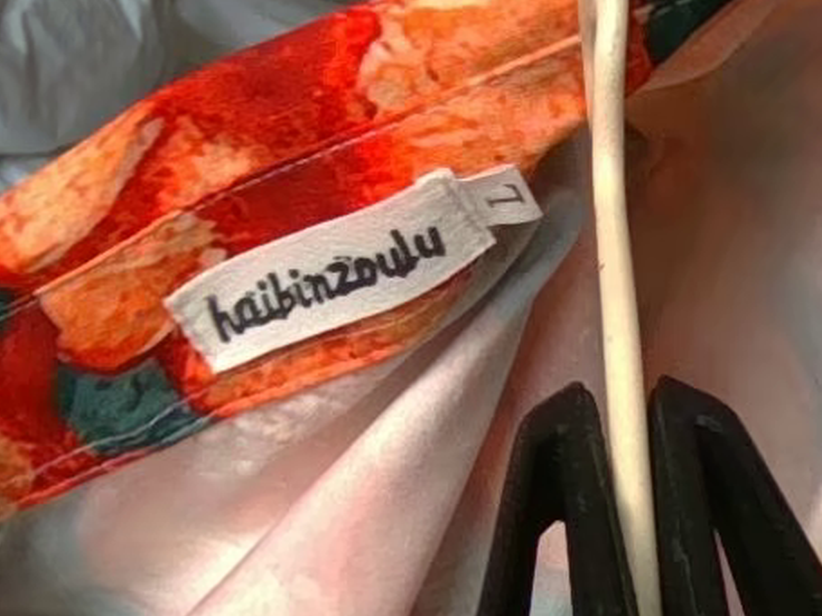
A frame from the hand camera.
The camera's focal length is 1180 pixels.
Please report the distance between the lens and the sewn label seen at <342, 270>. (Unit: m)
0.167
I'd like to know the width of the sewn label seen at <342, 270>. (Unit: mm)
15
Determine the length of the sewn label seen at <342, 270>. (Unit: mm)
55
